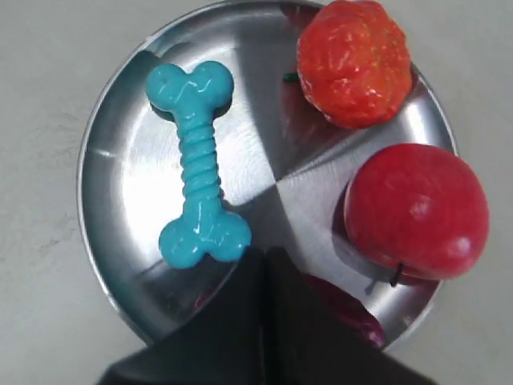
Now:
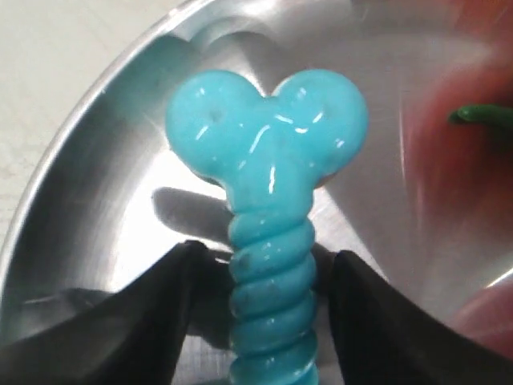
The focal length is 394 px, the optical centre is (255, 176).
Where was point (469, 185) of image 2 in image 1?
[293, 111]
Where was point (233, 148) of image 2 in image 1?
[174, 95]
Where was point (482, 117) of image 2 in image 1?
[297, 79]
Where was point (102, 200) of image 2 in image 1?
[119, 126]
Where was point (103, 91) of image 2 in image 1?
[117, 77]
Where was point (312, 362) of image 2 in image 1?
[213, 179]
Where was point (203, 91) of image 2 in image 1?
[159, 72]
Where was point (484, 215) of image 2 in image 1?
[301, 124]
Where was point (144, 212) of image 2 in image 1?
[139, 132]
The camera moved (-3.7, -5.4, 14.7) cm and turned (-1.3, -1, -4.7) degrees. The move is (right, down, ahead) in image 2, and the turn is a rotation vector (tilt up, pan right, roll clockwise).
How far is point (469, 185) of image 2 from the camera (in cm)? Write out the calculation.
In image 1: (293, 111)
Lens distortion: small
Without the rotation = (293, 111) rotated by (1.3, 1, 4.7) degrees = (306, 105)
Shift in x = 306 − 469 = -163 px
Pixels from centre = 306 − 255 = 51 px
Depth = (focal length × move right − pixels from centre × move ahead) ÷ shift = (394 × (-3.7) − 51 × 14.7) ÷ (-163) = (-1457.8 − 749.7) ÷ (-163) = -2207.5 ÷ (-163) = 13.5 cm
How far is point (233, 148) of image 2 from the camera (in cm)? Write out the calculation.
In image 1: (174, 95)
Lens distortion: small
Without the rotation = (174, 95) rotated by (1.3, 1, 4.7) degrees = (188, 80)
Shift in y = 80 − 148 = -68 px
Pixels from centre = 80 − 176 = -96 px
Depth = (focal length × move down − pixels from centre × move ahead) ÷ shift = (394 × (-5.4) − (-96) × 14.7) ÷ (-68) = (-2127.6 − (-1411.2)) ÷ (-68) = -716.4 ÷ (-68) = 10.5 cm
